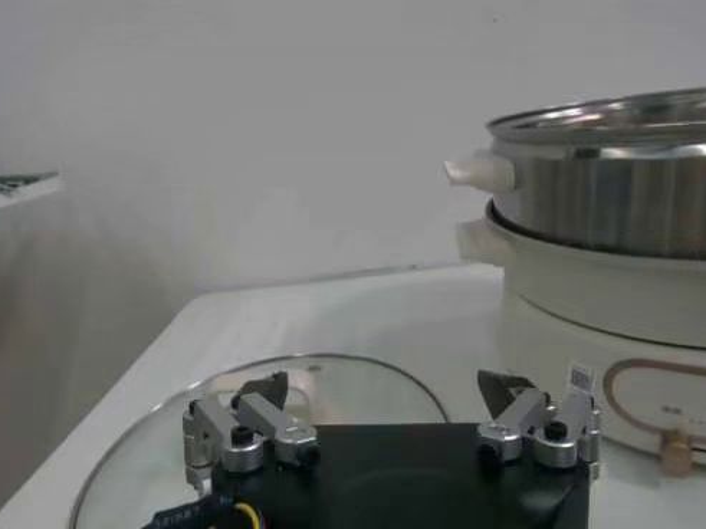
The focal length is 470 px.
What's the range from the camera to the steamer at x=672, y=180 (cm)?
24.1 cm.

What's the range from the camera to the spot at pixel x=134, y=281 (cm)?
74.3 cm.

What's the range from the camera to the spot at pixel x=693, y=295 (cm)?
25.6 cm.

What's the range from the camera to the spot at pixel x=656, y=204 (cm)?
25.0 cm.

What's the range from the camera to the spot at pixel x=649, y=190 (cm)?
24.9 cm.

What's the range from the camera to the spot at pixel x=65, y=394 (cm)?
82.2 cm.

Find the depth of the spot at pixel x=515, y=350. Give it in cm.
38.2 cm.

